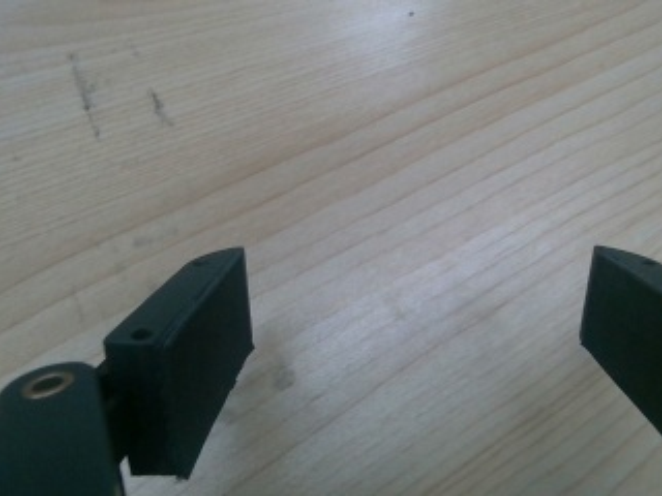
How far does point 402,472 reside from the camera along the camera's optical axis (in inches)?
4.25

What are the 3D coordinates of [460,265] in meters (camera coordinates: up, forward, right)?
(-0.005, 0.131, 0.039)

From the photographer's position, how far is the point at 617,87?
16.2 centimetres

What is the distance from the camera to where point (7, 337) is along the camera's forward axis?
125mm

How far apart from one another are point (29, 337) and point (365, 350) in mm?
88

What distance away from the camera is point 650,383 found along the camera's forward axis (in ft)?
0.24

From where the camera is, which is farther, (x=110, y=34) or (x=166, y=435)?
(x=110, y=34)

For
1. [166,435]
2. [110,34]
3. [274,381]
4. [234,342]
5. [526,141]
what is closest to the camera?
[166,435]

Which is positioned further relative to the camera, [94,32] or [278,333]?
[94,32]

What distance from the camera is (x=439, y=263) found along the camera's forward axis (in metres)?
0.13

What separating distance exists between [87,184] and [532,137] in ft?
0.48

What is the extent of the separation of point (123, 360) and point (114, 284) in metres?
0.07

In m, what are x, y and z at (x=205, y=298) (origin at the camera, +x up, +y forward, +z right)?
(-0.009, 0.080, -0.021)

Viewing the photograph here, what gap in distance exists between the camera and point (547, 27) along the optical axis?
177 millimetres

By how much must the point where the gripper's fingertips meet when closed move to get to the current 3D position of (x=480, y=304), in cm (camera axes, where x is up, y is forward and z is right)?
(-0.9, 1.3, 2.3)

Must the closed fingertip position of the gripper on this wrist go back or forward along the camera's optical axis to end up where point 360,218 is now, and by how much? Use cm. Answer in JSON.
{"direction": "forward", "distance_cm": 2.7}

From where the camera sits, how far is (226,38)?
0.17 m

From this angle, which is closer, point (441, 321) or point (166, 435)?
point (166, 435)

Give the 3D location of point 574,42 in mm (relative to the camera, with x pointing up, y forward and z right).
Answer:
(84, 173, 98)

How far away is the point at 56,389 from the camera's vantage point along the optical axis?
6.4 cm

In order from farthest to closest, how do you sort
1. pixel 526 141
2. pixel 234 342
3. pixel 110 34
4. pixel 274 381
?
1. pixel 110 34
2. pixel 526 141
3. pixel 274 381
4. pixel 234 342

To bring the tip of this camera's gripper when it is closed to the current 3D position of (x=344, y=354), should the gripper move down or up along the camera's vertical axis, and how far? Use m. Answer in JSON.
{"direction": "down", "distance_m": 0.021}

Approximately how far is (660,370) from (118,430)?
87 mm

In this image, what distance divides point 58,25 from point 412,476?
19.8cm

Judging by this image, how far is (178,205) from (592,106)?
0.490ft

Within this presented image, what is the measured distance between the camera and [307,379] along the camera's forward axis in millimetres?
118

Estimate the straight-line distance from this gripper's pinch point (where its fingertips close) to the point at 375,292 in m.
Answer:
0.02
